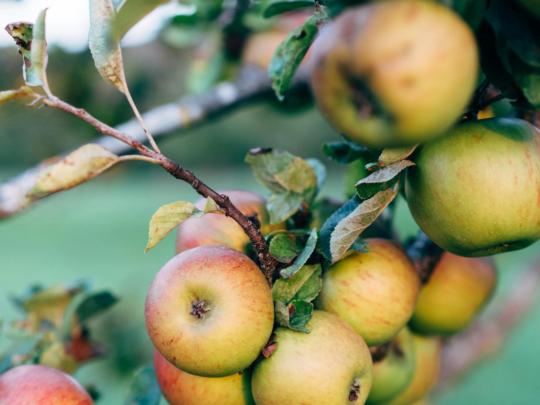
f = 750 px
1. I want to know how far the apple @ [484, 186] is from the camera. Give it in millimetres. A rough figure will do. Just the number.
347
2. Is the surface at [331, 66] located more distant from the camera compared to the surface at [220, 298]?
Nope.
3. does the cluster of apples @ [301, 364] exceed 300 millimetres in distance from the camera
Yep.
